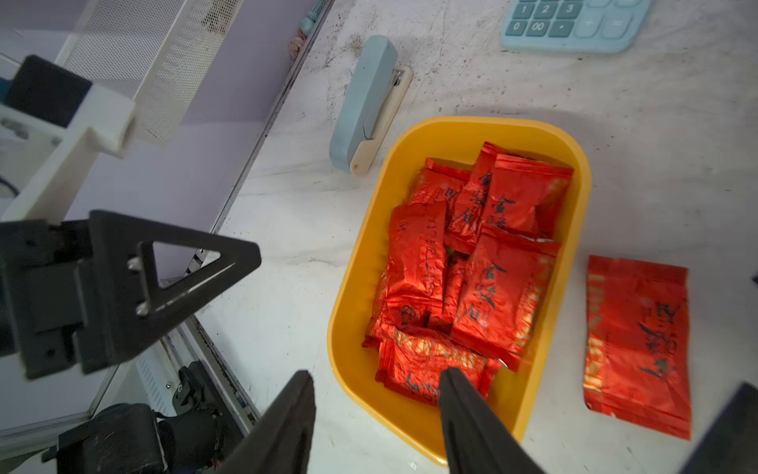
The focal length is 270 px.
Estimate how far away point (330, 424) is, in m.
0.293
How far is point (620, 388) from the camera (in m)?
0.189
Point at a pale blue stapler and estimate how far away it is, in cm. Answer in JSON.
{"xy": [380, 83], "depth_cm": 31.3}
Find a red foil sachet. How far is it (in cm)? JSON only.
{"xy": [417, 352], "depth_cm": 22.5}
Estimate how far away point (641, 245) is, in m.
0.209
